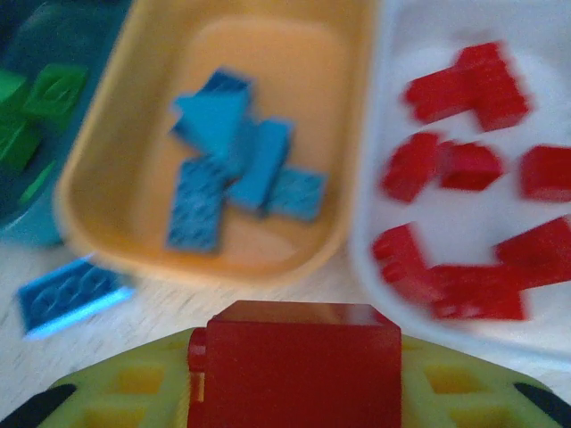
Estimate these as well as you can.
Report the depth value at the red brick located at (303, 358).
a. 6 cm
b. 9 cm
a. 6 cm
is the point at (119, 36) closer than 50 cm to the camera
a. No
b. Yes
b. Yes
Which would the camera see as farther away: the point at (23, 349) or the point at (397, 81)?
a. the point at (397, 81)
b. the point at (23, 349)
a. the point at (397, 81)
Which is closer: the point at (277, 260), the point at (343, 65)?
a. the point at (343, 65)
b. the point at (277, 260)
b. the point at (277, 260)
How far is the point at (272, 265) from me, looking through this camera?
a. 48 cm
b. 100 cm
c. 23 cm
c. 23 cm
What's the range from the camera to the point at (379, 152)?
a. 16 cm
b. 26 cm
b. 26 cm
